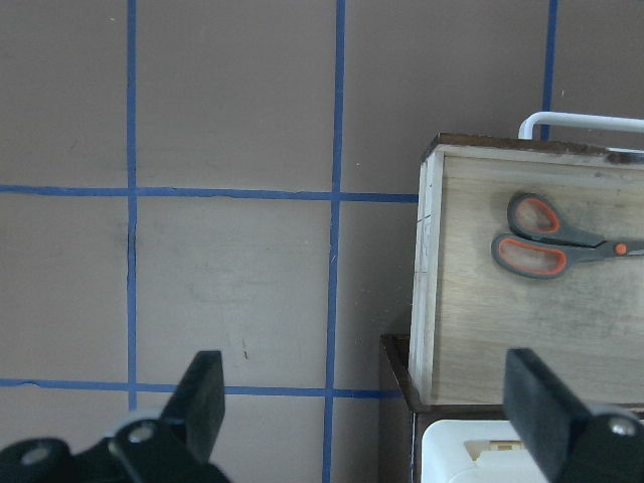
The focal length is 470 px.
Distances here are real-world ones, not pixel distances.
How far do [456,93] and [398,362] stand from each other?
12.19 inches

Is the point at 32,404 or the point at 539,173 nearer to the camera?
the point at 539,173

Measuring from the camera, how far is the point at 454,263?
17.40 inches

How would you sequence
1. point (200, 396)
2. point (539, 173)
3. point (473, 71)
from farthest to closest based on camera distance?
point (473, 71)
point (539, 173)
point (200, 396)

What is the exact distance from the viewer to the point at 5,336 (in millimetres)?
561

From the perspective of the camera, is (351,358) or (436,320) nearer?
(436,320)

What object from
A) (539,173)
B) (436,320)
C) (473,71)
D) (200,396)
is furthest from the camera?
(473,71)

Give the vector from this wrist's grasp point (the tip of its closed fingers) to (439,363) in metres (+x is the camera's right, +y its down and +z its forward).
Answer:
(0.089, 0.076, 0.276)

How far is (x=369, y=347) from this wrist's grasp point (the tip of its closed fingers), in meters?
0.414

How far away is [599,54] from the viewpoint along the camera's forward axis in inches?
21.13

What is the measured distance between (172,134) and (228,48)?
0.384ft

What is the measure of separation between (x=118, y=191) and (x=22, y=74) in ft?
0.563

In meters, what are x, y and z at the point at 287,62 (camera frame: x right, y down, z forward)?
(-0.049, -0.203, 0.538)

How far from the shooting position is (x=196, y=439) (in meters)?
0.117

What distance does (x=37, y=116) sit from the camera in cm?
54.2

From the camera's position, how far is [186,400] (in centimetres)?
11.3

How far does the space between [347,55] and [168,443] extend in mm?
511

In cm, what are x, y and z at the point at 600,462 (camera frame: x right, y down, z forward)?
(4.7, 3.9, 8.1)

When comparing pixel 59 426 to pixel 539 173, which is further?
pixel 59 426

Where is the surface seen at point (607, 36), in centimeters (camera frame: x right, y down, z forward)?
(31.7, -23.3, 53.5)

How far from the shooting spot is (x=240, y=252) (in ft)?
1.818

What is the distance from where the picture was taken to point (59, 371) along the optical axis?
564mm

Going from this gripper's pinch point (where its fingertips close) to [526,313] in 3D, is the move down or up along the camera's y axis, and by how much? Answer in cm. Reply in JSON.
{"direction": "down", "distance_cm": 3.0}

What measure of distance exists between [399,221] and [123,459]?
481mm

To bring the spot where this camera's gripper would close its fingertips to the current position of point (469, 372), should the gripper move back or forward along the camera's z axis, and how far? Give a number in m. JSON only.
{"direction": "forward", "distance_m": 0.275}

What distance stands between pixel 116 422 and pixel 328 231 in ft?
1.134

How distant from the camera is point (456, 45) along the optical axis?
53.6 centimetres
